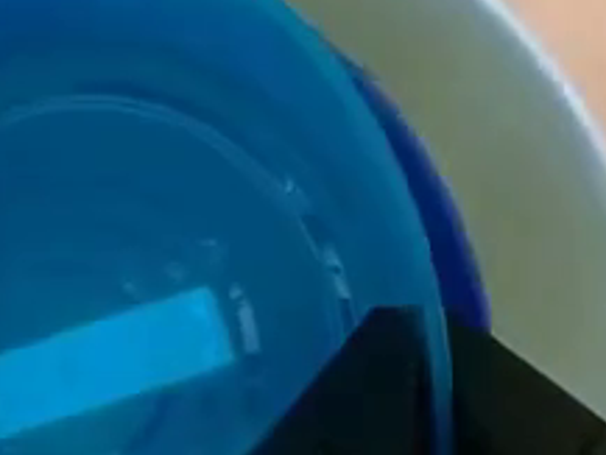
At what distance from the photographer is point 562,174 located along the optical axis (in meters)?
0.128

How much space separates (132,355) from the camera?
0.415 ft

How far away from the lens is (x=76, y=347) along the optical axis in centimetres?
12.8

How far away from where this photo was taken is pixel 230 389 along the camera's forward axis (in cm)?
12.5

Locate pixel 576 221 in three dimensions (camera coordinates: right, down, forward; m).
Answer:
(0.039, -0.001, 0.128)

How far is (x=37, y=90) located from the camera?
12.6 centimetres

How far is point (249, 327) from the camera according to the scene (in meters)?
0.124

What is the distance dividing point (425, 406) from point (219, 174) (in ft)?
0.166

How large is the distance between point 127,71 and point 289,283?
36 mm

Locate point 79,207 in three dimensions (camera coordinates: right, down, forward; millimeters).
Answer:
(-31, -3, 127)

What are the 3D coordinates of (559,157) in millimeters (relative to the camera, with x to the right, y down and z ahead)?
(37, -10, 127)

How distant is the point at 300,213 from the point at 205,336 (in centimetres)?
2.2

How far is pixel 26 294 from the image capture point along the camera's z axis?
12.8 cm

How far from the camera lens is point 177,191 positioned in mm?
125

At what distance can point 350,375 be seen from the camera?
0.086 meters

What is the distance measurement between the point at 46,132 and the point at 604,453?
8.8 cm

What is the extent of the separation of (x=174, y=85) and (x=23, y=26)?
21mm

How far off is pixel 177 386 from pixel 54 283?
0.074ft

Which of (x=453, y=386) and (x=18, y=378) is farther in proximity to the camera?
(x=18, y=378)
